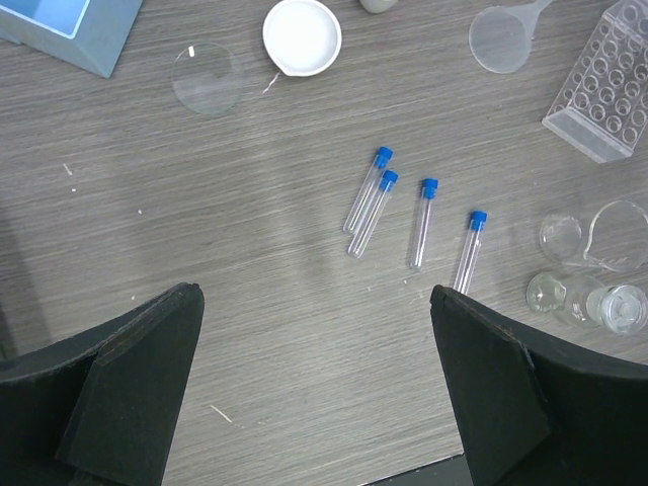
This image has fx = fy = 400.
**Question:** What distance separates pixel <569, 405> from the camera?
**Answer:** That's 69 mm.

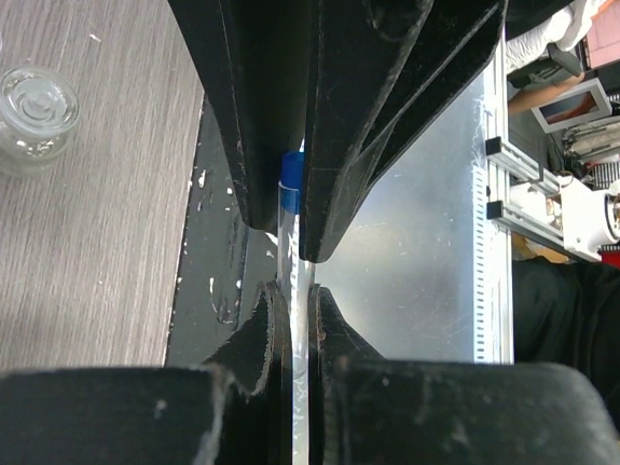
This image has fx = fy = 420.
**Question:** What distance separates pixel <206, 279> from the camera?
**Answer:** That's 369 mm.

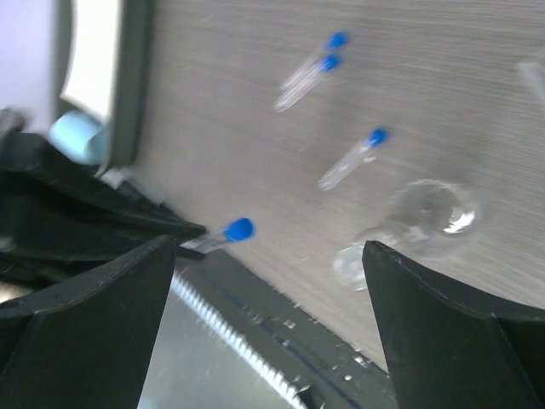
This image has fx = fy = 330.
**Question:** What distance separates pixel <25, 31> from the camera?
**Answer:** That's 598 mm.

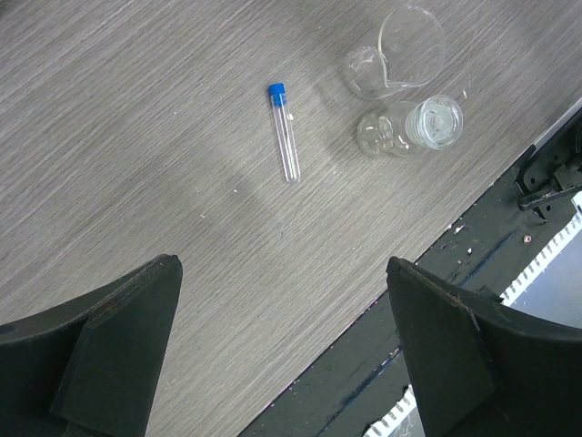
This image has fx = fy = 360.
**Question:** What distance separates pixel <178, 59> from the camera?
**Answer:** That's 280 mm.

